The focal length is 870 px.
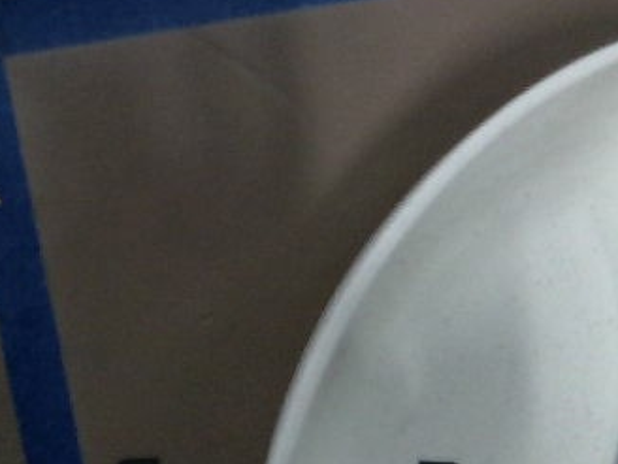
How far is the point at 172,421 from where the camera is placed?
0.172m

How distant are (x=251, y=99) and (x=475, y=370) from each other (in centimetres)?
7.5

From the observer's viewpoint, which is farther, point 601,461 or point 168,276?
point 601,461

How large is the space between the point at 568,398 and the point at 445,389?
3.3 centimetres

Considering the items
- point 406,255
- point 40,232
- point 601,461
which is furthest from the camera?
point 601,461

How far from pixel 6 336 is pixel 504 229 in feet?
0.338

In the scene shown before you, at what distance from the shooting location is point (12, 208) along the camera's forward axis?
0.155 metres

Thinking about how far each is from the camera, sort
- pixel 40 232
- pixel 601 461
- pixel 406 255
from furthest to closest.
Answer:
1. pixel 601 461
2. pixel 406 255
3. pixel 40 232

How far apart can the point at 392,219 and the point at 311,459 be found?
5.0 cm

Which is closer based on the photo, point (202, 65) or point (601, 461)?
point (202, 65)

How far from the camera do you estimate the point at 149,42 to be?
0.531ft

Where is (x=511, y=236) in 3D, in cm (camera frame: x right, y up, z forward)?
(4.2, -0.1, 18.9)

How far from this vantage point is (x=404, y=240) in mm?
177

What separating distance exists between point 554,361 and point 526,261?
2.6 centimetres

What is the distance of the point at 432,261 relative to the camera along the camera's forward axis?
0.182 meters

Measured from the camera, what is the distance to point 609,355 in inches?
8.17

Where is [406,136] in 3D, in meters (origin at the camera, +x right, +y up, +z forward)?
(0.020, 0.020, 0.187)

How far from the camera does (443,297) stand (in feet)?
0.606

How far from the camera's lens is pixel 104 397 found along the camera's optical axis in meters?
0.166

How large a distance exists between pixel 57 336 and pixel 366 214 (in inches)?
2.68

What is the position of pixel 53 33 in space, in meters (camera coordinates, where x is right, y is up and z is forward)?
(-0.046, 0.036, 0.154)

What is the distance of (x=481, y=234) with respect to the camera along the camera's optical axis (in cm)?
18.6
